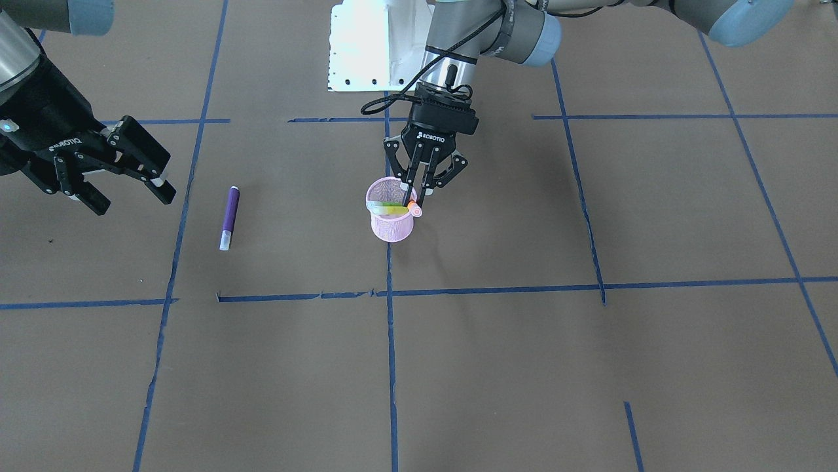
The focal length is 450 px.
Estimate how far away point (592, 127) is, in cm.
101.2
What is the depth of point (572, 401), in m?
0.771
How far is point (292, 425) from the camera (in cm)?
73.8
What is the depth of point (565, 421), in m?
0.757
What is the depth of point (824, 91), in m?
1.088
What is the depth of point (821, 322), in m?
0.848
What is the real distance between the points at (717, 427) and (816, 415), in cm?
18.6
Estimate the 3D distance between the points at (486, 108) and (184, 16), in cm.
76.7
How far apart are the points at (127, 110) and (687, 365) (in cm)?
122.8
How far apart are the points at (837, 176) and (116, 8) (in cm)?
169.8
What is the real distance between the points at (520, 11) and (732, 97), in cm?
75.9
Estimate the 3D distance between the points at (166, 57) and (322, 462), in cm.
94.0
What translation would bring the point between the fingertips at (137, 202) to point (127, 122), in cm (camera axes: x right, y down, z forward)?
4.3, -7.2, -8.5
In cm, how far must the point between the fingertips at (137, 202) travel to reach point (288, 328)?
35.2
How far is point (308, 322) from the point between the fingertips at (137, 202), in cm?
36.1
